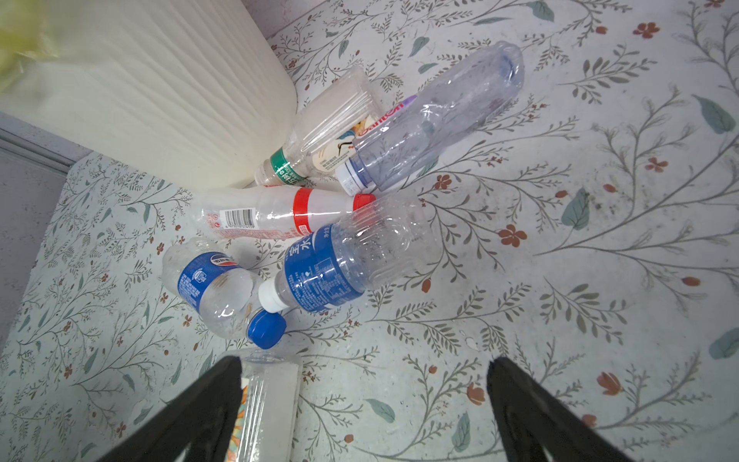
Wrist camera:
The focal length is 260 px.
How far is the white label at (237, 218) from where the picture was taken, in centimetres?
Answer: 26.3
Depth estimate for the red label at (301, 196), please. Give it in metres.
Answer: 0.252
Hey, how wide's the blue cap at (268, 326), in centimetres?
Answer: 3.2
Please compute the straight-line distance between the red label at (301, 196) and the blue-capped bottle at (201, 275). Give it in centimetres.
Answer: 12.2
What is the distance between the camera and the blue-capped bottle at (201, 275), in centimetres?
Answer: 25.2
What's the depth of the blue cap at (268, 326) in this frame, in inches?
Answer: 9.1
